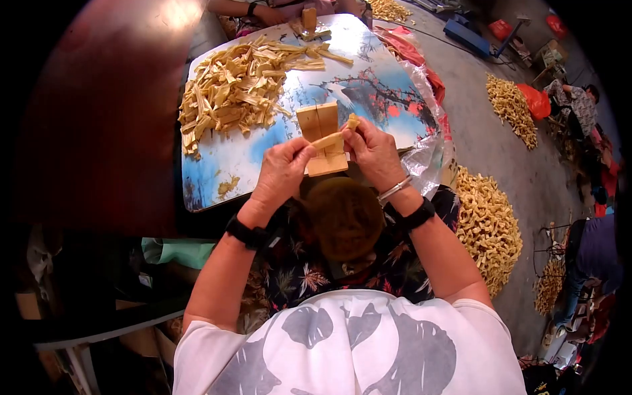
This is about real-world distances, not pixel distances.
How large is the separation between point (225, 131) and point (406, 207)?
39.4 cm

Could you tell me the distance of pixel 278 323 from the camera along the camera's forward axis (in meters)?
0.257

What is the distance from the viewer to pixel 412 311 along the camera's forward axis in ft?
0.740

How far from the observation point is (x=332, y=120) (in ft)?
1.154

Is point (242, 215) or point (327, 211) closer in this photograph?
point (242, 215)

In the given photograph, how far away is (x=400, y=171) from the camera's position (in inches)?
10.91

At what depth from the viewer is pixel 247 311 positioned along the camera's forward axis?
68.8cm

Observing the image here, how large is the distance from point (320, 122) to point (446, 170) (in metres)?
0.522

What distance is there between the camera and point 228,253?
25.7cm

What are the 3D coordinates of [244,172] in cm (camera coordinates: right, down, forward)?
(-14.2, -5.1, 39.3)

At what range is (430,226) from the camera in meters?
0.262

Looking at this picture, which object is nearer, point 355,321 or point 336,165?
point 355,321

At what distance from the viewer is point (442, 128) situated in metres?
0.392

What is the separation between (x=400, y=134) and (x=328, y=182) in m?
0.350

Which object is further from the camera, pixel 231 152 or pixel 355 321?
pixel 231 152

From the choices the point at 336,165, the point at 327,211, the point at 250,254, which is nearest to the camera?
the point at 250,254

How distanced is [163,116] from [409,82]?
0.635 m

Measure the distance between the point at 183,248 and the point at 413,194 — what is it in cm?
66.2

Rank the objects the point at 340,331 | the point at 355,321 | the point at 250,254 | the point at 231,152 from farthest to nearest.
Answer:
1. the point at 231,152
2. the point at 250,254
3. the point at 355,321
4. the point at 340,331

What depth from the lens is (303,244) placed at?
0.490 meters

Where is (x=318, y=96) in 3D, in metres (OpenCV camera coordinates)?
(0.005, -0.227, 0.422)

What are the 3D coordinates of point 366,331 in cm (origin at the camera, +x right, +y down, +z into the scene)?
(6.4, 16.6, 21.3)

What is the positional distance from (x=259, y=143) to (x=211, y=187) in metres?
0.138
